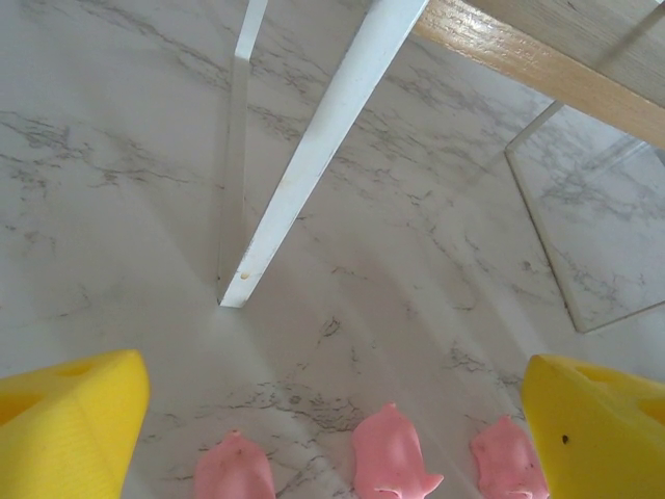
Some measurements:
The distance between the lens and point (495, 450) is 8 inches.
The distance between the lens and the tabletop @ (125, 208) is 8 inches.
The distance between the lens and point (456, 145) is 15 inches.
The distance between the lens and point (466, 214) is 13 inches.
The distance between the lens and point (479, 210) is 14 inches.
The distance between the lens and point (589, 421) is 3 inches.
